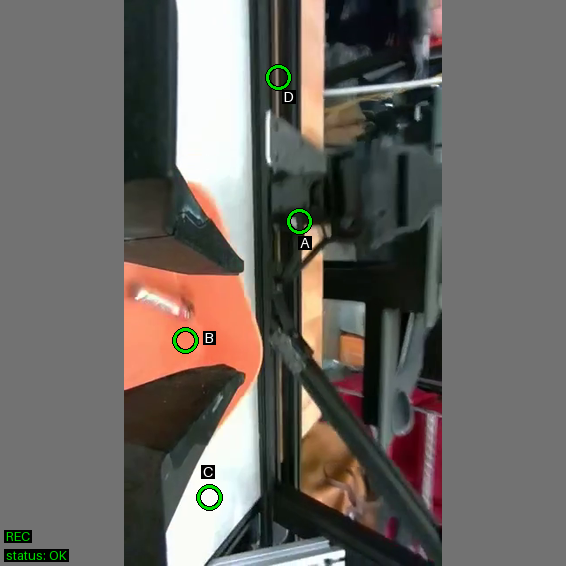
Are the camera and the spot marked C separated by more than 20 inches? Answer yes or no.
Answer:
no
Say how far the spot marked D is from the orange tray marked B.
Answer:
Somewhere around 11 inches.
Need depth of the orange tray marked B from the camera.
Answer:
Somewhere near 9 inches.
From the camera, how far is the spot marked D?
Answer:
12 inches or so.
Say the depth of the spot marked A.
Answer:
Looks like 11 inches.
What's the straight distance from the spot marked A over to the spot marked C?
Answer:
~11 inches
